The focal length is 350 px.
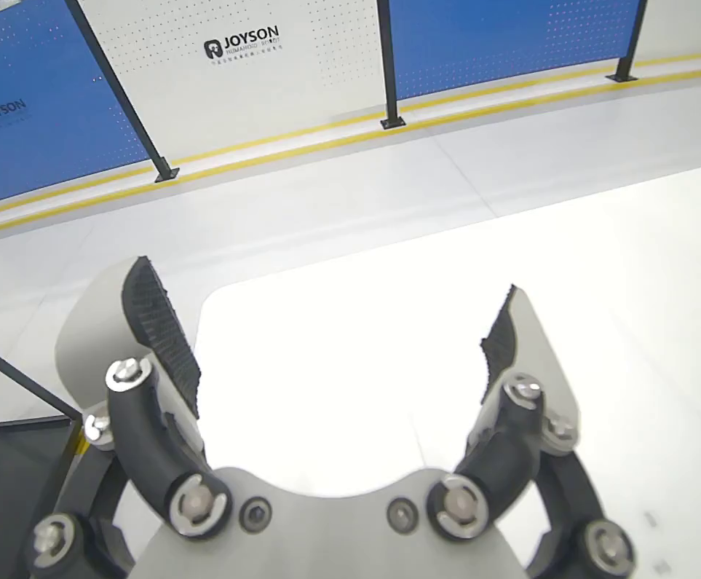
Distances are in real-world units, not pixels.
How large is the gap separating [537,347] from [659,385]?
0.253m

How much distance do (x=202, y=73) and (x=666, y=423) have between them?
209.2cm

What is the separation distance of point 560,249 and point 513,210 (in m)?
1.154

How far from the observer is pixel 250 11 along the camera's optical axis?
4.945ft

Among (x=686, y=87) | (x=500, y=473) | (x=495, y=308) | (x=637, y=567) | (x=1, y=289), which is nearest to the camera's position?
(x=500, y=473)

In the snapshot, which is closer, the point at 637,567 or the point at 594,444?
the point at 637,567

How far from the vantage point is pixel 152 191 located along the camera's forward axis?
2.036 metres

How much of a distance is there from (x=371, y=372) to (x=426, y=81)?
6.654ft

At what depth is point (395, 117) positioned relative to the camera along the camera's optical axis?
1973 mm

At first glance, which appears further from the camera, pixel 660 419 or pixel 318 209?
pixel 318 209

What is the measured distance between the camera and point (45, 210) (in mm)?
2114

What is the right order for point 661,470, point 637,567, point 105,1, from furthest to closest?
point 105,1 → point 661,470 → point 637,567

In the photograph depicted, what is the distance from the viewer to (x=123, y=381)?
0.082m

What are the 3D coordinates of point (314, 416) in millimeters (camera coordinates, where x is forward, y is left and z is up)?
(297, 31, -106)

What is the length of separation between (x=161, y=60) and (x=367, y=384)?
2003 mm

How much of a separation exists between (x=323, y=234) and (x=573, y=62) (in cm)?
179.2

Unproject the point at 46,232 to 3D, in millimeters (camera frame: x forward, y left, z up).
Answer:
(1934, 1812, 334)

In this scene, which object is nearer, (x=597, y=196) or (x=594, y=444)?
(x=594, y=444)

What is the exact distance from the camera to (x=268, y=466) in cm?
27.6

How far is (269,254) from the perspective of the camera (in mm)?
1485

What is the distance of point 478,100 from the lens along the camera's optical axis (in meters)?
2.001

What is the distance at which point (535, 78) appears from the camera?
194.7cm

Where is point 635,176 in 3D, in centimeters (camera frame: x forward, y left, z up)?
(142.3, -120.1, 47.2)
